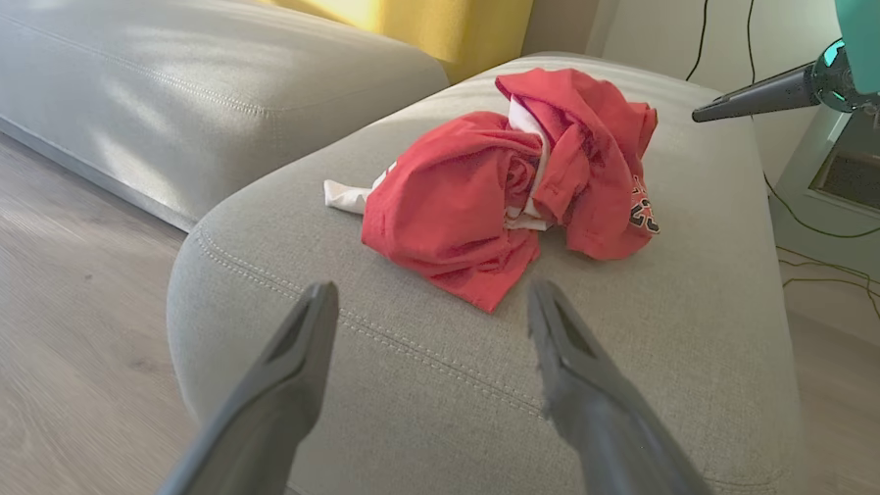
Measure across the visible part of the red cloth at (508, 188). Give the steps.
Real span ~ 24.9 cm
Endpoints: (368, 246), (654, 129)
Apparent span = sqrt((654 - 368)**2 + (246 - 129)**2) = 309 px
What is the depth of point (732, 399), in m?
0.32
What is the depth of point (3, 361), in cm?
65.7
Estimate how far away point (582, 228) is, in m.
0.39
